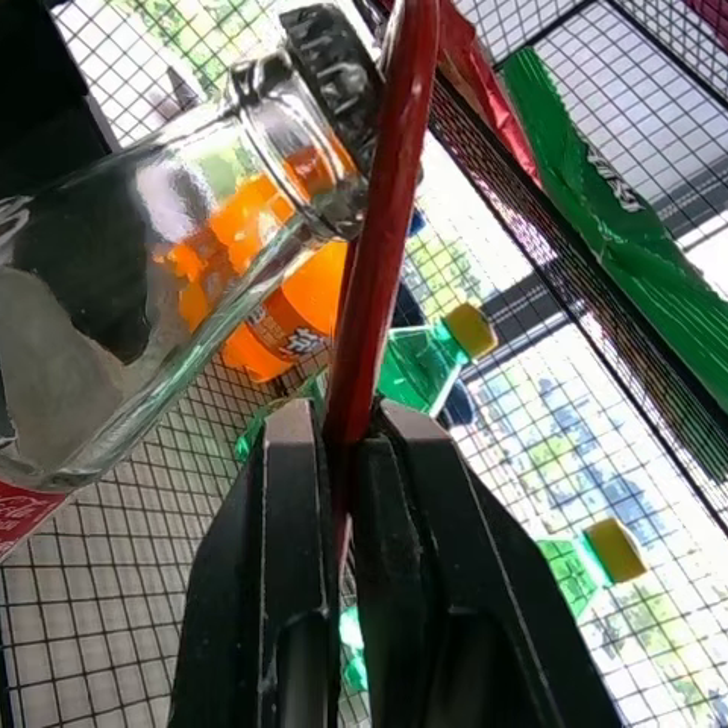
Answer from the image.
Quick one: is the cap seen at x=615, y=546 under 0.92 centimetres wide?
No.
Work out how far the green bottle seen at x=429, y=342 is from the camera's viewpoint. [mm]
Approx. 335 millimetres.
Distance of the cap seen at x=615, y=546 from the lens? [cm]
Approx. 30.1 centimetres.
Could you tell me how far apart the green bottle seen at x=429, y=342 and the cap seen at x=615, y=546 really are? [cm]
Approx. 14.0 centimetres.
